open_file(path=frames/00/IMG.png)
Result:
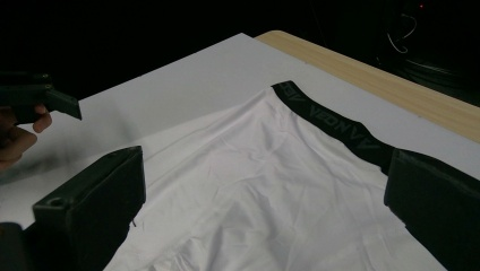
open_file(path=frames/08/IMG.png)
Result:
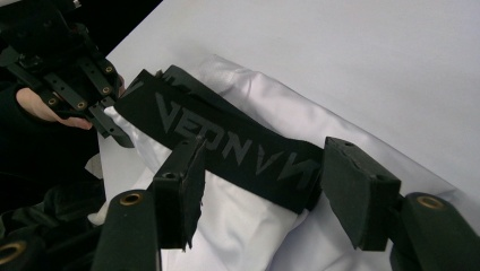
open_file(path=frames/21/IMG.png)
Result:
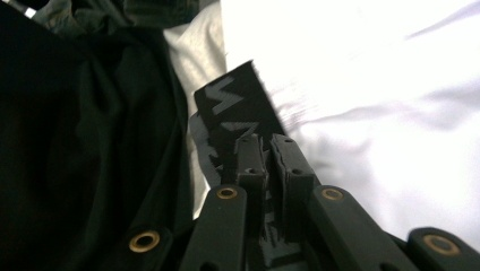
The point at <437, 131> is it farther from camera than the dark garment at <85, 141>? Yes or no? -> No
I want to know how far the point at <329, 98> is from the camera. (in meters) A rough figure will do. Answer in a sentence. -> It's 0.13 meters away.
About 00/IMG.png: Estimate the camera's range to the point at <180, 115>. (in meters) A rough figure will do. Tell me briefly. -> Somewhere near 0.38 meters.
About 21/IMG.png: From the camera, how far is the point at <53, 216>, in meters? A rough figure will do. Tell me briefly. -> 0.23 meters from the camera.
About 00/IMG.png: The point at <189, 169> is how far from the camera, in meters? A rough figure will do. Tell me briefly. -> 0.30 meters.
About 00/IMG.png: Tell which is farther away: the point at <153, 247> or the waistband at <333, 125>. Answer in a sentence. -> The waistband at <333, 125> is the farther one.
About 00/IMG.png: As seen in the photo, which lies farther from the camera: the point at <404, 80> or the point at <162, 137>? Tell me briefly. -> Farther: the point at <404, 80>
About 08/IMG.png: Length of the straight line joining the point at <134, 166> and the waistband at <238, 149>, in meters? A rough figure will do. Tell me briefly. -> About 0.17 meters apart.
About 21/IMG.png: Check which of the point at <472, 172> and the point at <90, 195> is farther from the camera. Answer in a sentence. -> I'd go with the point at <90, 195>.
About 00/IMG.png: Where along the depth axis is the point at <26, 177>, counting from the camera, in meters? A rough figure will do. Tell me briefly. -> 0.33 meters, roughly.
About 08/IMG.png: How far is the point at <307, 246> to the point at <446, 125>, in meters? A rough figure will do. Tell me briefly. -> Just about 0.10 meters.
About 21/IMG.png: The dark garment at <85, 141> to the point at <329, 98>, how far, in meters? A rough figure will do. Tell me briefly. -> Straight line: 0.25 meters.
